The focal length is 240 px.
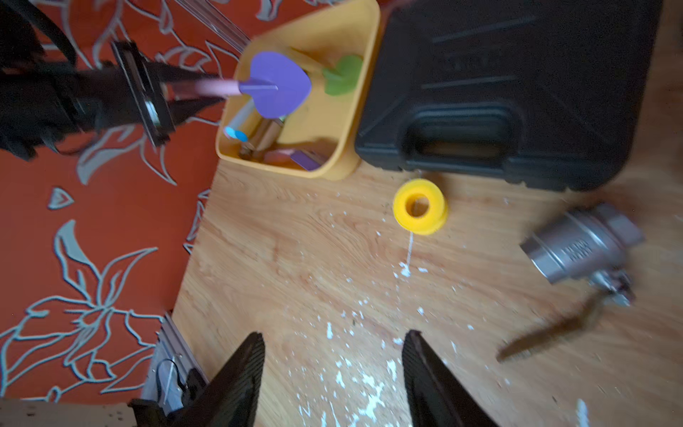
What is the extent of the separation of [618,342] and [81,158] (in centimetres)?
82.6

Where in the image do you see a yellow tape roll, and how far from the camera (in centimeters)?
(420,207), 29.8 centimeters

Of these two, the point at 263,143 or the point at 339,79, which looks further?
the point at 263,143

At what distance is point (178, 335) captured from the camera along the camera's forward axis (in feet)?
1.96

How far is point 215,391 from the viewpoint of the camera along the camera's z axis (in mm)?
67

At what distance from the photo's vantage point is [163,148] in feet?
1.95

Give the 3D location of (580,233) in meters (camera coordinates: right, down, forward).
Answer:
(0.185, 0.018, 0.179)

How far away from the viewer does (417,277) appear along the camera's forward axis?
0.29m

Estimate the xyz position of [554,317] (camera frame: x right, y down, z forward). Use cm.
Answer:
(19.4, 8.9, 21.0)

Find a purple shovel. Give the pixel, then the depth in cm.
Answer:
(274,86), 33.8 cm

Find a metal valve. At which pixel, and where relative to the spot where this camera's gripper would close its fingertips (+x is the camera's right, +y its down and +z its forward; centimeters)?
(584,251), offset (18.5, -2.0, 8.2)

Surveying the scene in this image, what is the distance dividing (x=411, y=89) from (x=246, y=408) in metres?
0.29

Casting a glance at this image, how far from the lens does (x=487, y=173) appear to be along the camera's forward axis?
8.94 inches

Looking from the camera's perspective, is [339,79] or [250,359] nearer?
[250,359]

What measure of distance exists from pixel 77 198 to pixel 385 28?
664 millimetres

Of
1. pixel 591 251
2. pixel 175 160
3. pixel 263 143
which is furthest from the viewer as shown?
pixel 175 160

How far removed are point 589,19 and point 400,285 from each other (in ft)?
0.91

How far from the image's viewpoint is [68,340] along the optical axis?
53.3 centimetres

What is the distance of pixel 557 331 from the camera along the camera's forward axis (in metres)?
0.21

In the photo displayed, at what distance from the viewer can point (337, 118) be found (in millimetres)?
412
